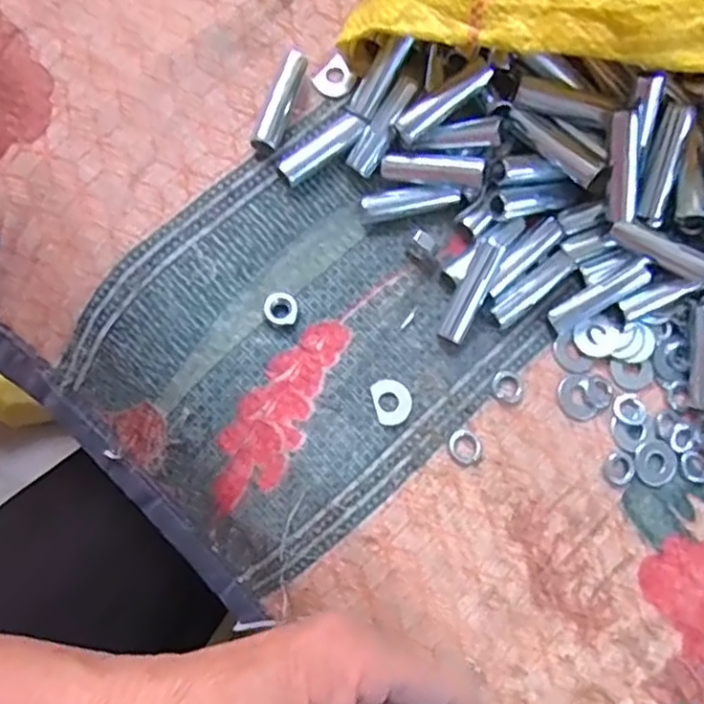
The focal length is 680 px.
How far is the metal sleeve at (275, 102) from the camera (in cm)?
27.9
